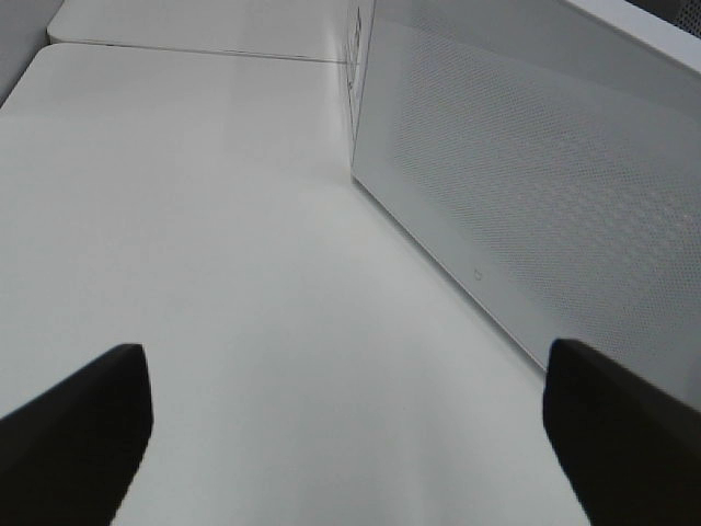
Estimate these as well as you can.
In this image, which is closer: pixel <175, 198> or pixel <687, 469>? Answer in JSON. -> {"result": "pixel <687, 469>"}
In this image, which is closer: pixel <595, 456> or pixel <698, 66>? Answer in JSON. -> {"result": "pixel <595, 456>"}
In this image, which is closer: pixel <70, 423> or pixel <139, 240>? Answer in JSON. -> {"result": "pixel <70, 423>"}
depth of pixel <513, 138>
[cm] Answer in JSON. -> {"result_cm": 35.5}
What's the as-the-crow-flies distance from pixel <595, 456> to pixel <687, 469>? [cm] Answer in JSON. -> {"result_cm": 2.7}
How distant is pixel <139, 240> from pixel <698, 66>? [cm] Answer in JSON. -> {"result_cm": 41.1}
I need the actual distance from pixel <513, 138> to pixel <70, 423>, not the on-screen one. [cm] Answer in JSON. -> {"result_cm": 32.1}
